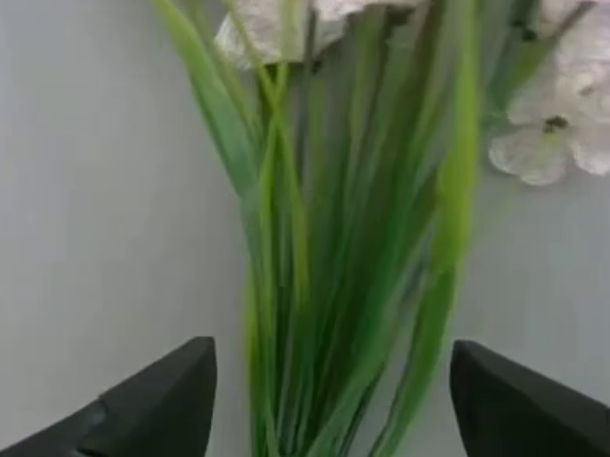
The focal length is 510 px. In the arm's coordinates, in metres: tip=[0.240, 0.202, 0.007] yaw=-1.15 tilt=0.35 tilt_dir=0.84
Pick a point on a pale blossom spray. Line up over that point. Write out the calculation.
Pale blossom spray: pixel (333, 254)
Going straight down, the gripper lands at: (339, 355)
Offset right in the picture: about -0.001 m
Offset up in the picture: about 0.021 m
Picture right, in the arm's axes = (cos(yaw), sin(yaw)) = (cos(-1.15), sin(-1.15)) = (0.408, -0.913)
Picture up, in the arm's axes = (-sin(yaw), cos(yaw)) = (0.913, 0.408)
Move = offset right * picture right + offset up * picture up = -0.001 * (0.408, -0.913) + 0.021 * (0.913, 0.408) = (0.019, 0.009) m
Target = tip + move = (0.240, 0.202) + (0.019, 0.009) = (0.259, 0.211) m
Distance to move = sqrt(0.019^2 + 0.009^2) = 0.021 m
Already lined up (within 0.02 m)? 0.021 >= 0.02, so no
